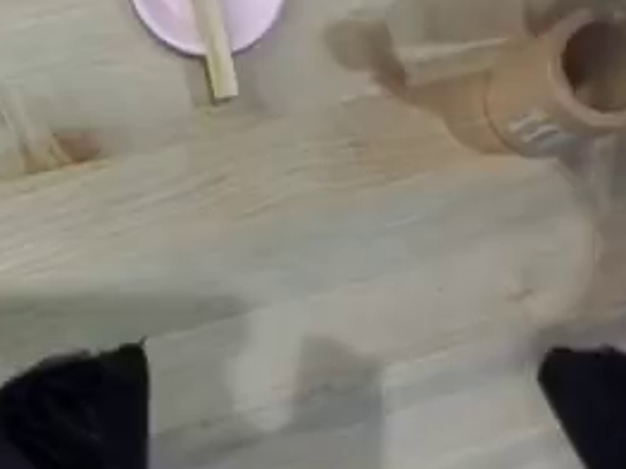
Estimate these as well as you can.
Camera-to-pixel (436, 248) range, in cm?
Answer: 46.8 cm.
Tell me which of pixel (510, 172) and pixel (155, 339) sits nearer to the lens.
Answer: Pixel (155, 339).
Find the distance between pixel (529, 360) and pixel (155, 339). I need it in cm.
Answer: 19.6 cm.
